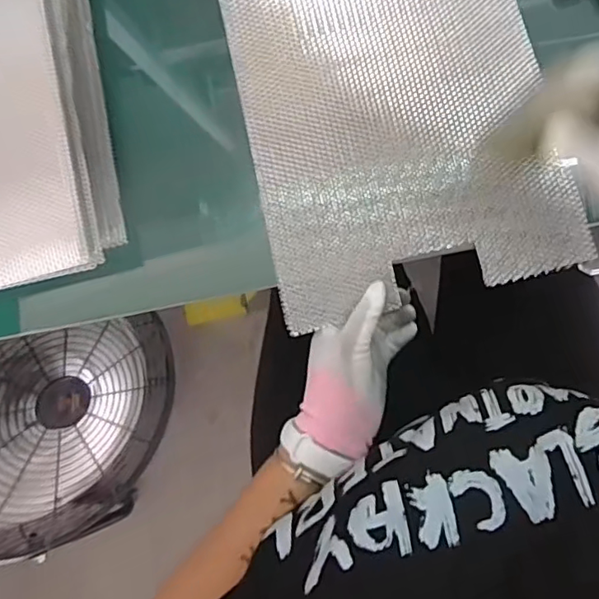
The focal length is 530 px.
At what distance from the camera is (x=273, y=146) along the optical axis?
0.47m

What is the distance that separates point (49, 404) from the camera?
990 mm

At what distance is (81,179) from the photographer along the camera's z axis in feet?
1.51

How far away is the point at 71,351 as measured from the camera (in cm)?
100.5

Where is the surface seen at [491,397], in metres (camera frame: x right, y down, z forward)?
(0.128, 0.062, 0.355)

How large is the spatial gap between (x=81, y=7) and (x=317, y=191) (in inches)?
11.06

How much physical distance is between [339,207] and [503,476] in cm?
25.0

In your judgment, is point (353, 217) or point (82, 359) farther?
point (82, 359)

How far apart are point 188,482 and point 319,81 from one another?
97.7 centimetres

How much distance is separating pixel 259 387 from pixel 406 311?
286 mm

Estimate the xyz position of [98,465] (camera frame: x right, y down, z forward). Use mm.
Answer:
(-323, 261, 1043)

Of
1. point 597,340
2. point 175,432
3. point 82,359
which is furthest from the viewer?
point 175,432

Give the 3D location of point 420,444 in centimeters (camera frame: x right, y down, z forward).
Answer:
(7.7, 8.5, 34.3)

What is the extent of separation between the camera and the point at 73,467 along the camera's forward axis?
3.337ft

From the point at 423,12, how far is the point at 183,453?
1033 millimetres

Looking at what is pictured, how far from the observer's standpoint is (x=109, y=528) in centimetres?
123.9

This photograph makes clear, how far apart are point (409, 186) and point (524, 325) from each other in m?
0.33

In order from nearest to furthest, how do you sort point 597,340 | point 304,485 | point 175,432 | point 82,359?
point 304,485 → point 597,340 → point 82,359 → point 175,432

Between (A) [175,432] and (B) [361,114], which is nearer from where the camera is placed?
(B) [361,114]

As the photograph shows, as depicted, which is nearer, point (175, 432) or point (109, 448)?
point (109, 448)

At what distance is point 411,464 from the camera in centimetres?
33.2

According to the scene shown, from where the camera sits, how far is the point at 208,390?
1253 millimetres

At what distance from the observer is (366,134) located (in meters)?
0.47
